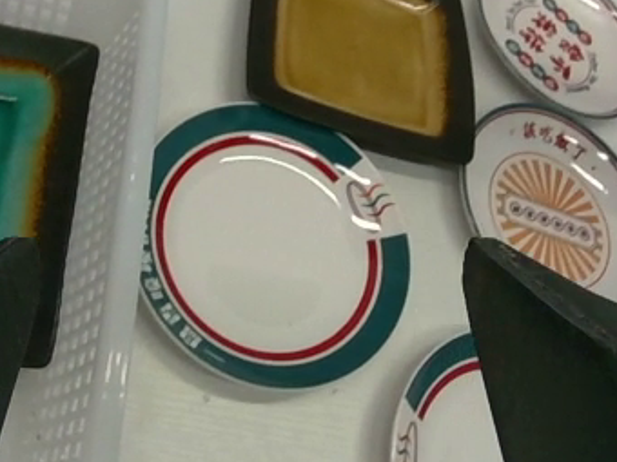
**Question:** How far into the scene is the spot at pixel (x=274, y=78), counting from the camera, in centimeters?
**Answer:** Looks like 51cm.

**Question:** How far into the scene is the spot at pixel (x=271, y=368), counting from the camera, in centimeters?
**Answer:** Looks like 44cm.

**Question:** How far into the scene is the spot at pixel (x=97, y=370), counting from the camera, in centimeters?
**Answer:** Looks like 31cm.

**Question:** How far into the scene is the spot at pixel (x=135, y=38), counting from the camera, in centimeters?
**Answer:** Looks like 39cm.

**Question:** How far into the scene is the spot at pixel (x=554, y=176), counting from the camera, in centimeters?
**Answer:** Looks like 61cm.

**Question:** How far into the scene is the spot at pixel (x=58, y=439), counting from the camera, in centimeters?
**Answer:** Looks like 32cm.

